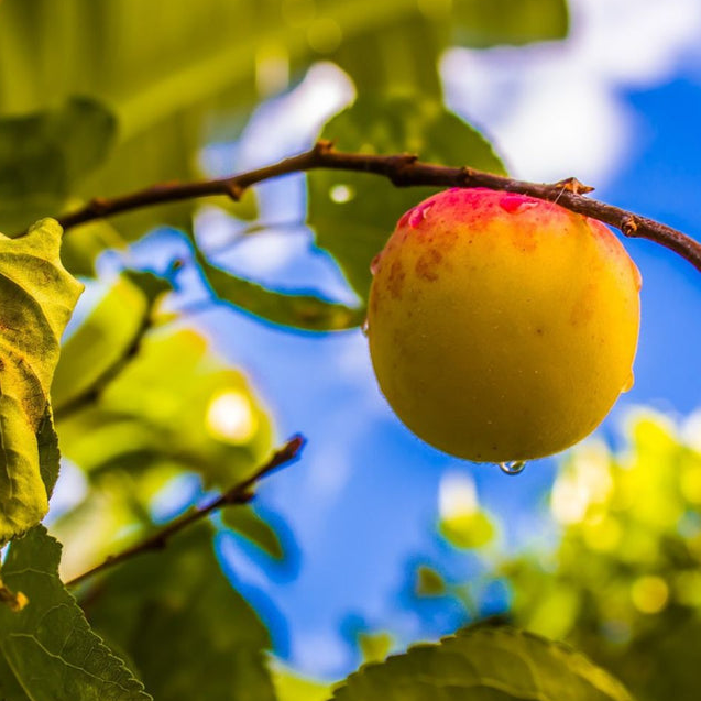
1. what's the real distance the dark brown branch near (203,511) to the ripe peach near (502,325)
Roughly 0.077 m
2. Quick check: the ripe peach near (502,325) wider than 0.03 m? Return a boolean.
True
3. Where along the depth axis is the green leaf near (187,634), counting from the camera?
Roughly 0.396 m
